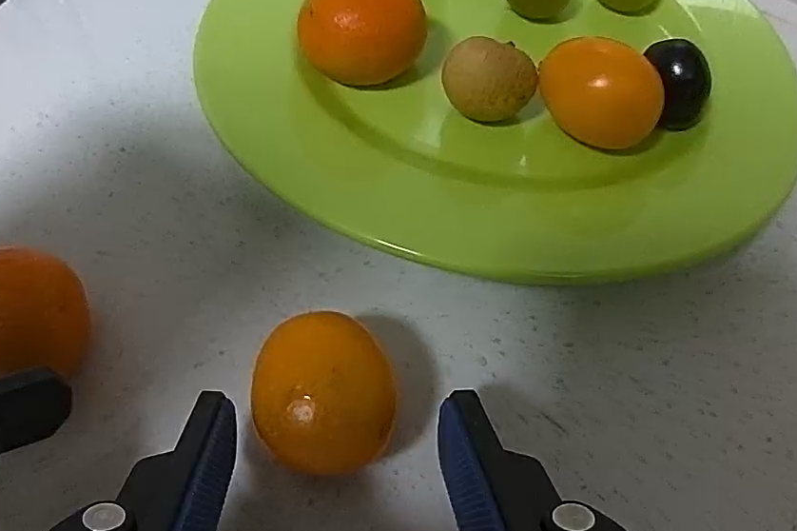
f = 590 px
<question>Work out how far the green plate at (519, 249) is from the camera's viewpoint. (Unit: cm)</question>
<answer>13.4 cm</answer>
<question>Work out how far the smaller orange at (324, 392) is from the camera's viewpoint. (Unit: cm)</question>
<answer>11.0 cm</answer>
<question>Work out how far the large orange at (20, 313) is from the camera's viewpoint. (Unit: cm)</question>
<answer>12.3 cm</answer>
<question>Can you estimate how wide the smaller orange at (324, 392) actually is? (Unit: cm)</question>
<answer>3.0 cm</answer>
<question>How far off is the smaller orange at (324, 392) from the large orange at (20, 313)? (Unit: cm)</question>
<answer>7.4 cm</answer>
